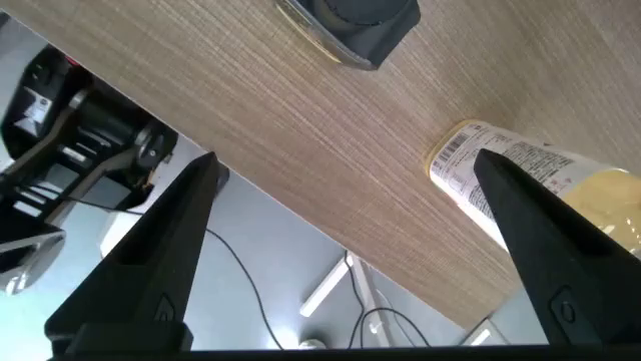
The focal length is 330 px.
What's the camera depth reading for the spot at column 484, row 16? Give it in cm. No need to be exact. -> I'd say 22 cm.
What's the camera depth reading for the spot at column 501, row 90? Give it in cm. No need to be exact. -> I'd say 24 cm.
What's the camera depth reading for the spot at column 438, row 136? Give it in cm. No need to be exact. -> I'd say 24 cm.
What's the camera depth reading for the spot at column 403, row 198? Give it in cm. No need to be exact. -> I'd say 26 cm.
